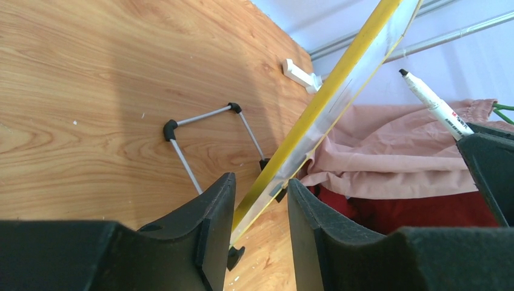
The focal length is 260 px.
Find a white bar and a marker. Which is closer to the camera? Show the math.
White bar: at (172, 140), depth ≈ 27.8 cm
Marker: at (441, 110), depth ≈ 16.3 cm
Depths: 16.3 < 27.8
Answer: marker
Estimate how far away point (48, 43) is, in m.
0.20
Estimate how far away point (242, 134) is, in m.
0.40
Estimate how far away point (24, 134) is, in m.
0.17
